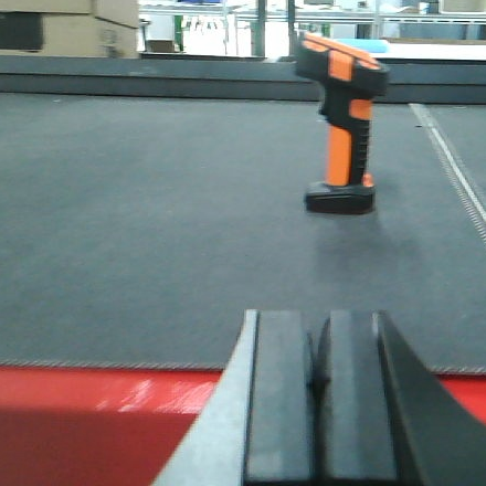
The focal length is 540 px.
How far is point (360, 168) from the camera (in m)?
0.583
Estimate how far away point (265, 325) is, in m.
0.109
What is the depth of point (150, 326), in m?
0.376
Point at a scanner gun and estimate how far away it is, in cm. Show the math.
Location: (344, 124)
Opposite edges: (325, 214), (344, 45)
Apparent size = sqrt((344 - 325)^2 + (214 - 45)^2) = 170 px
Physical size: about 17.0 cm
Distance from the camera = focal length * physical size / apparent size = 540 * 17.0 / 170 = 54.0 cm
